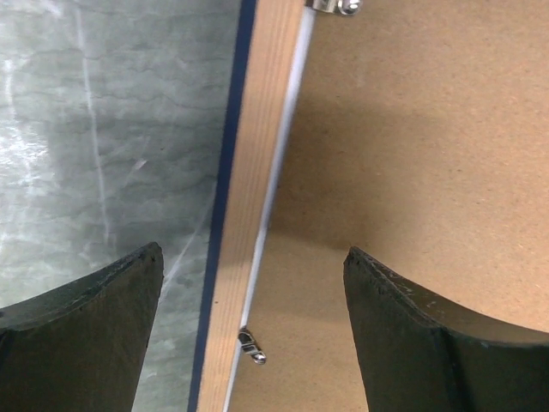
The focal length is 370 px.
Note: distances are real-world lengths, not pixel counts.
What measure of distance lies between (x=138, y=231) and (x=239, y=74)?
0.246 feet

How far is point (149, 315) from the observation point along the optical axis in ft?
0.43

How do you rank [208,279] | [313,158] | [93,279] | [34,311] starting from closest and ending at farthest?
[34,311] < [93,279] < [313,158] < [208,279]

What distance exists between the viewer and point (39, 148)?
4.87 inches

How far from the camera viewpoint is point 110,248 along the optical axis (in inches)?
5.94

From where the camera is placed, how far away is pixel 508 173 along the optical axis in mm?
166

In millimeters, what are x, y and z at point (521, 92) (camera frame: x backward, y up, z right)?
(-150, 46, 100)

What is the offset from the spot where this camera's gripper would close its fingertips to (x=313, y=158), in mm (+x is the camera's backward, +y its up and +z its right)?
(-4, 38, 25)

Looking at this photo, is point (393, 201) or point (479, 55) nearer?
point (479, 55)

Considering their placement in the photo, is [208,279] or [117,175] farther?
[208,279]

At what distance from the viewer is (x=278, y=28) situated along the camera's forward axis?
124 mm

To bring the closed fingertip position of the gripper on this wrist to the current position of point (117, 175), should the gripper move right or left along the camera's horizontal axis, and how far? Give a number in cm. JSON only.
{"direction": "left", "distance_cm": 5.1}

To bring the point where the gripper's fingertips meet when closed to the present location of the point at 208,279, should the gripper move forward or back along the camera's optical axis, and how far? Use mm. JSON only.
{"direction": "forward", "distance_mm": 25}

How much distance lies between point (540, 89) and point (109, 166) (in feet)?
0.56

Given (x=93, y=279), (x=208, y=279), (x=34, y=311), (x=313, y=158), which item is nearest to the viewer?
(x=34, y=311)

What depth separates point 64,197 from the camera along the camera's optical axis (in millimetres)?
135

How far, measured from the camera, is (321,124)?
0.484ft

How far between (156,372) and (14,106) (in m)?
0.15

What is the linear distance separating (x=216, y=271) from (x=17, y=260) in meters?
0.08

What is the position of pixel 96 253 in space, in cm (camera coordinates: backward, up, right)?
(-15.0, -2.0, -7.3)

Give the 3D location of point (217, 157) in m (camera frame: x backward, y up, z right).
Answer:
(-0.148, 0.019, -0.023)

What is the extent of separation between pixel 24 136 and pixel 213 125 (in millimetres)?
64

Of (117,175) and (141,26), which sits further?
(117,175)

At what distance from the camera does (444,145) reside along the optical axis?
0.16 m

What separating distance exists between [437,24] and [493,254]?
0.378ft

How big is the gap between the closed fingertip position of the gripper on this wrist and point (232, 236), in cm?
1.5

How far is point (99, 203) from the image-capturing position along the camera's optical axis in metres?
0.14
